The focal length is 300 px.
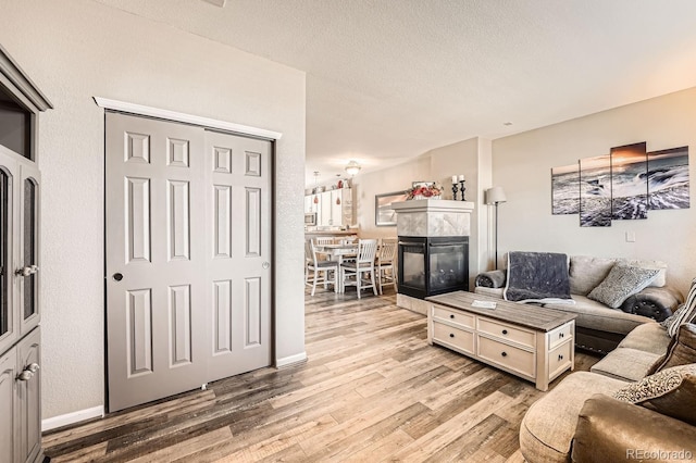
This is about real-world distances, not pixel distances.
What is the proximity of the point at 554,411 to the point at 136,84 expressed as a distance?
3023 millimetres

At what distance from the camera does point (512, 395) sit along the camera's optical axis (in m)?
2.19

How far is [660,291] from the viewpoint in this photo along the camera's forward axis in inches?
110

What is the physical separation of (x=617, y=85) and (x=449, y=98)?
161cm

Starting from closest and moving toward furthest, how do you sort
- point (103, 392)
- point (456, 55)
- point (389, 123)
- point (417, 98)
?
point (103, 392)
point (456, 55)
point (417, 98)
point (389, 123)

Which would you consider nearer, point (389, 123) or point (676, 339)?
point (676, 339)

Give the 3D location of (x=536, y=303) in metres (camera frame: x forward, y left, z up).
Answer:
(3.22, -2.06, -0.79)

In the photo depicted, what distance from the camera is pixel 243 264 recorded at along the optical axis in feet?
8.12

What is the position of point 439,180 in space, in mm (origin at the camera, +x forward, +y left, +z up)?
(5328, -1658, 913)

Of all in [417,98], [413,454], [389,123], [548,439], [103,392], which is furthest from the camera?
[389,123]

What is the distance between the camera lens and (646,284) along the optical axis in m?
2.87

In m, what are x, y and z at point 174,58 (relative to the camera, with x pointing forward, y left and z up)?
(2.16, 1.27, 1.27)

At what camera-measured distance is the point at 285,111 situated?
2.66m

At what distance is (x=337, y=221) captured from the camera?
849cm

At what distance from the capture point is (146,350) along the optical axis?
6.82ft

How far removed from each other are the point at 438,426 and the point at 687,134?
3.93m

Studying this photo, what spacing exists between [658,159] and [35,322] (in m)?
5.42

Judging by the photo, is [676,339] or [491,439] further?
[491,439]

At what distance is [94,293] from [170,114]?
1.31 metres

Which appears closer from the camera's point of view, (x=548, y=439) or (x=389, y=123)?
(x=548, y=439)

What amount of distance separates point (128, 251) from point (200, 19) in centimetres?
169

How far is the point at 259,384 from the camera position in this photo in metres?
2.35

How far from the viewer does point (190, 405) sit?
2068mm
